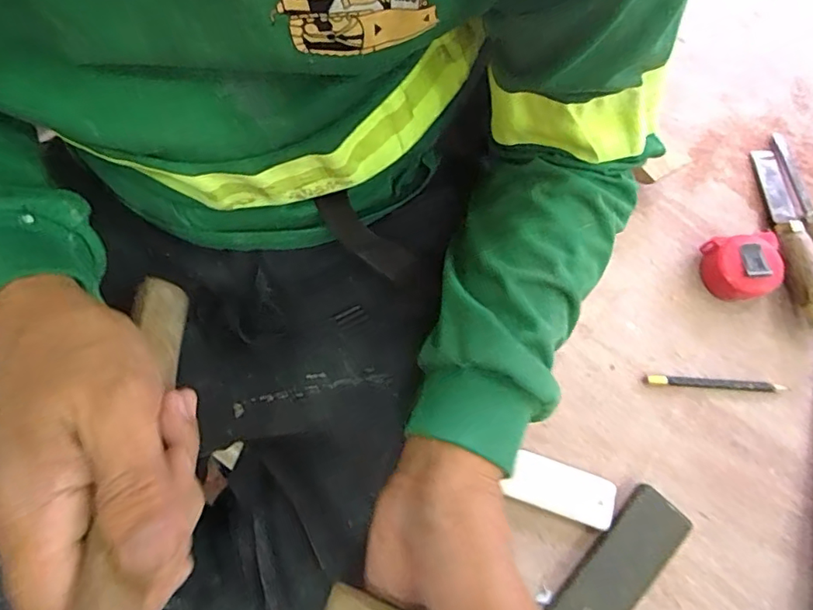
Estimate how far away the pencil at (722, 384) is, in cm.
50.3
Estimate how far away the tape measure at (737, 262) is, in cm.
51.8
